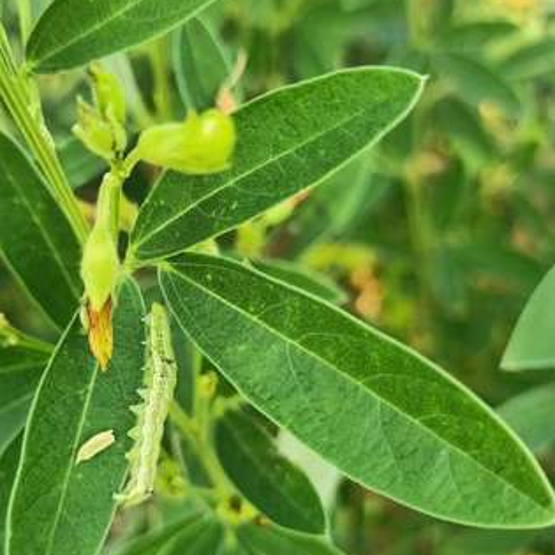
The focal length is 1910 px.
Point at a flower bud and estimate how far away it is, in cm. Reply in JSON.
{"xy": [191, 143], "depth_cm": 21.1}
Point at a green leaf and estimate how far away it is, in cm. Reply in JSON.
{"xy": [358, 397], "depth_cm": 23.0}
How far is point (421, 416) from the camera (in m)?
0.227
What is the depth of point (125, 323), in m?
0.243
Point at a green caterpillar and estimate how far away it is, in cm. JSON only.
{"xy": [150, 409], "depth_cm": 23.1}
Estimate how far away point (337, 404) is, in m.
0.230
